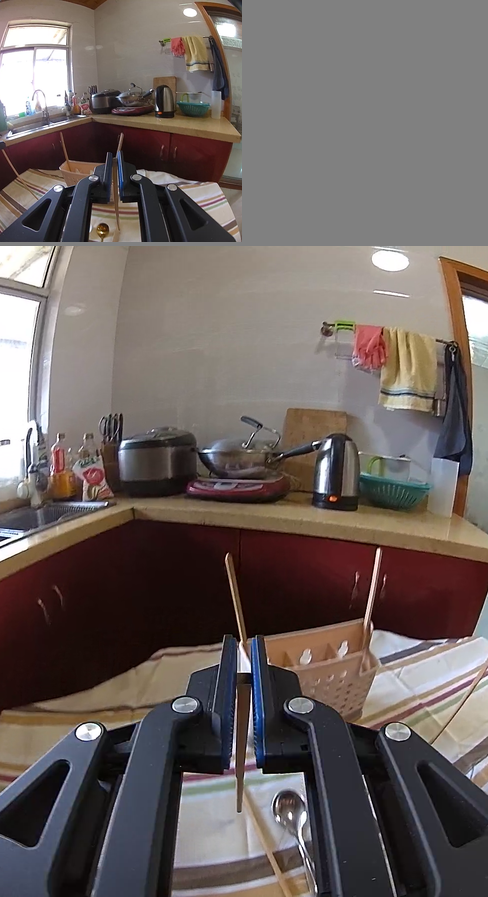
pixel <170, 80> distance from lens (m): 1.005
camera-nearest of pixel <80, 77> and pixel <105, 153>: pixel <105, 153>
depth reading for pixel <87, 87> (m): 1.617
